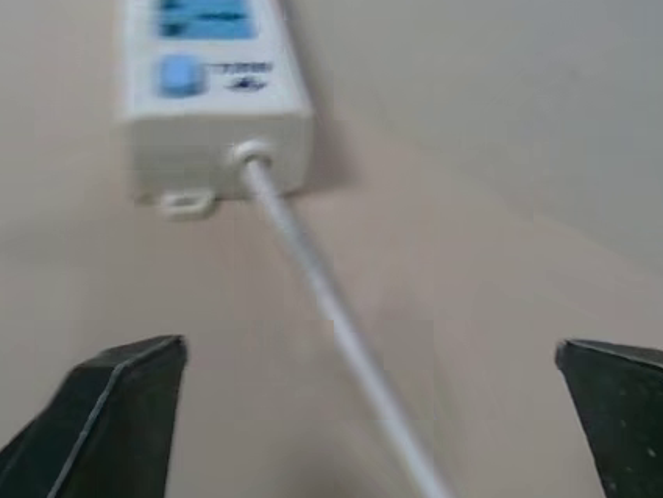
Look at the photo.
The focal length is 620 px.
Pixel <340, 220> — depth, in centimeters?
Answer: The camera is 22.1cm from pixel <340, 220>.
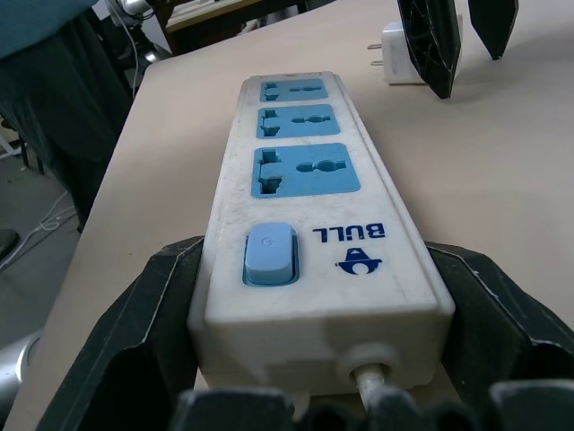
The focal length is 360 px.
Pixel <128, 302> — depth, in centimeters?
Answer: The camera is 6.3cm from pixel <128, 302>.
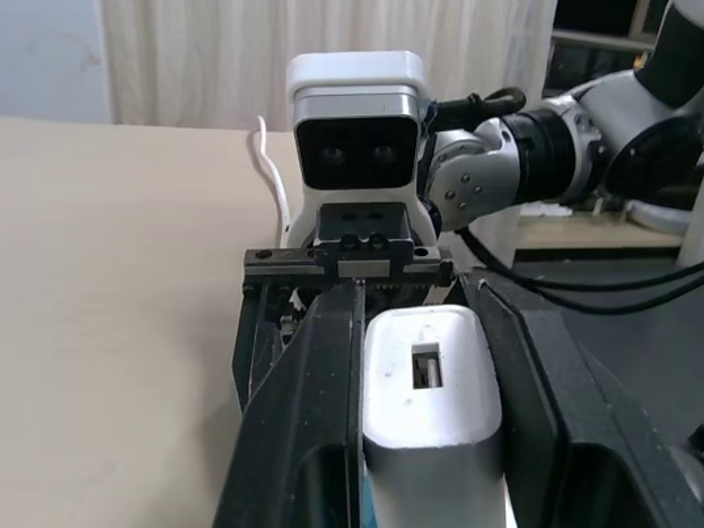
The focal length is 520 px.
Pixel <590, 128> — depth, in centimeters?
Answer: The camera is 30.2cm from pixel <590, 128>.
